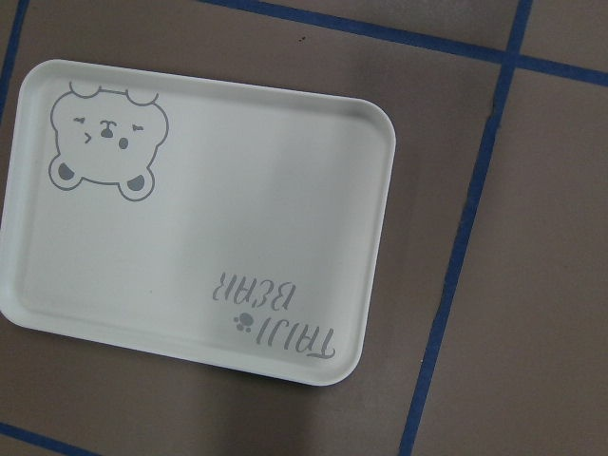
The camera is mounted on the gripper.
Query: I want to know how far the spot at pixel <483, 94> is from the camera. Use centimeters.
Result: About 33.7 cm
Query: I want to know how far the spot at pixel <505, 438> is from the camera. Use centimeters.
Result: About 33.9 cm
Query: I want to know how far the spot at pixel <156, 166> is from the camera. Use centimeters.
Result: About 36.2 cm
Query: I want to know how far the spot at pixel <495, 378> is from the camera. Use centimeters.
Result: About 33.9 cm
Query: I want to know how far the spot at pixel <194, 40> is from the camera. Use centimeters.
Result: About 35.8 cm
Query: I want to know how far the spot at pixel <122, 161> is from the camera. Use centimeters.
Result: About 36.5 cm
